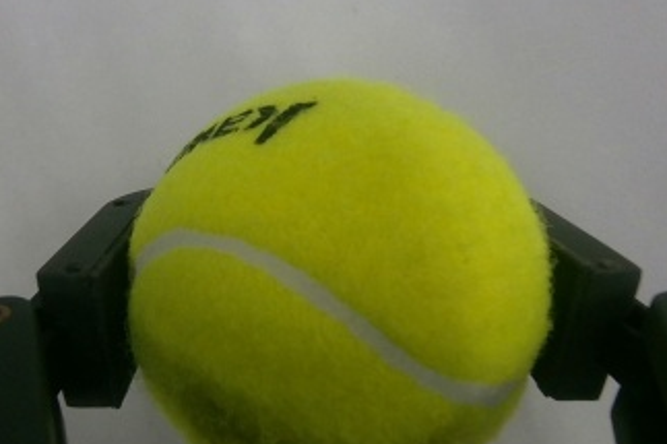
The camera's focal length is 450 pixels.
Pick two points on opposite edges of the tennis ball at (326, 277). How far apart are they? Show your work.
True size ≈ 6.2 cm
Edges: (135, 277), (548, 277)
Apparent size = 548 - 135 = 413 px
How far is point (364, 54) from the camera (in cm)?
11.4
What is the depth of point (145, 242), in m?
0.07
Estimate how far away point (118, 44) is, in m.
0.12
